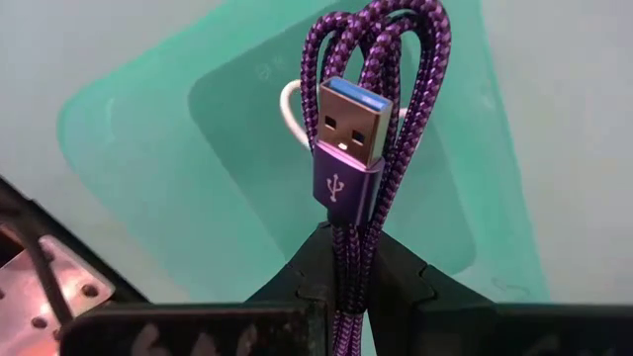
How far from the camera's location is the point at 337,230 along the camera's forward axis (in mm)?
80

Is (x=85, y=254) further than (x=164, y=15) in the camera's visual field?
Yes

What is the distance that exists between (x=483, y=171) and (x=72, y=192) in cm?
22.7

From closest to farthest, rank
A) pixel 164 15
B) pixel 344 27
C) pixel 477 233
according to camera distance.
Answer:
pixel 344 27 → pixel 164 15 → pixel 477 233

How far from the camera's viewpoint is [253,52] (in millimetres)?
142

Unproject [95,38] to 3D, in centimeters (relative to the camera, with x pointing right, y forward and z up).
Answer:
(-10.1, 14.2, 6.4)

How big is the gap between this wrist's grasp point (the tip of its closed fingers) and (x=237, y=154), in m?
0.083

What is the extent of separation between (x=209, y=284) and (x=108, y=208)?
7.7 centimetres

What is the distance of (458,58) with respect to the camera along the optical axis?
0.138 m

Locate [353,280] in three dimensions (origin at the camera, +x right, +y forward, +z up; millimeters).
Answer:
(9, 84, -26)

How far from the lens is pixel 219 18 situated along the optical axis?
5.36 inches

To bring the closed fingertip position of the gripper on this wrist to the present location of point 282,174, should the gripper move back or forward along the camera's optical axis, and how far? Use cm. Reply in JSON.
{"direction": "forward", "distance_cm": 6.1}

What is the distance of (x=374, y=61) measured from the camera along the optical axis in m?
0.067

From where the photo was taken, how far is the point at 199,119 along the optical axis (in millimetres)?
158

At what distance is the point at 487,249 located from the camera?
0.601 ft

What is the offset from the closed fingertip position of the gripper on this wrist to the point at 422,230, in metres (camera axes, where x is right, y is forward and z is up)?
(0.048, 0.071, -0.009)

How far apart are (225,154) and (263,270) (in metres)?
0.079

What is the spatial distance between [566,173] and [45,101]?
10.38 inches

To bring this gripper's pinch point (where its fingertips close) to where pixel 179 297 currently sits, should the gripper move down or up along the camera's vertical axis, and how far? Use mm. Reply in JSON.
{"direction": "down", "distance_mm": 60}

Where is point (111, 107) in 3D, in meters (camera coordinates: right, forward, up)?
(-0.103, 0.158, 0.037)

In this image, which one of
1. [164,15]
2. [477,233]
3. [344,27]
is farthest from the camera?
[477,233]

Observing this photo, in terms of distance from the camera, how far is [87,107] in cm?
15.8

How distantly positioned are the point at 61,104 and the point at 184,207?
0.078m

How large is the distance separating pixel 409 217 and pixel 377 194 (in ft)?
0.352

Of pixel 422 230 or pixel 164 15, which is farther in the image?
pixel 422 230

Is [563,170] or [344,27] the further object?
[563,170]

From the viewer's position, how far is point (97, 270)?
0.208 m
